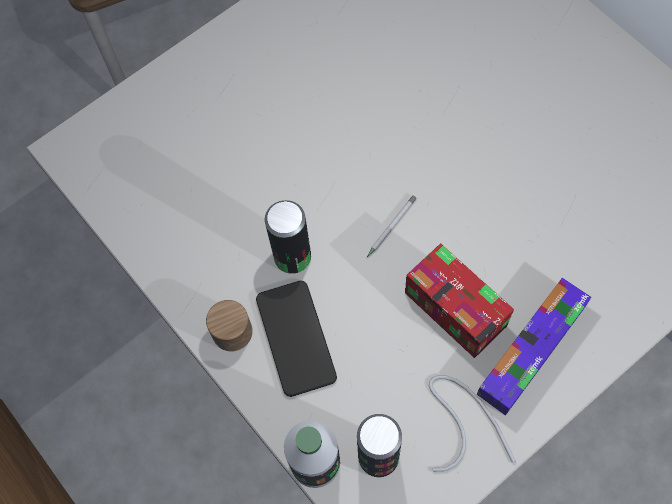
closest between the can at column 379, row 445 and the spot at column 317, row 348: the can at column 379, row 445
farther target (the phone at column 296, row 338, the spot at column 378, row 446): the phone at column 296, row 338
the spot at column 318, row 476 vs the spot at column 554, row 443 nearer: the spot at column 318, row 476
farther one between the spot at column 105, row 406 and the spot at column 314, row 403: the spot at column 105, row 406
the bottle at column 312, row 453 depth estimate: 1.09 meters
camera proximity the spot at column 596, row 7 vs the box at column 533, row 346: the box at column 533, row 346
line length the can at column 379, row 445 to the phone at column 296, row 338: 0.24 meters
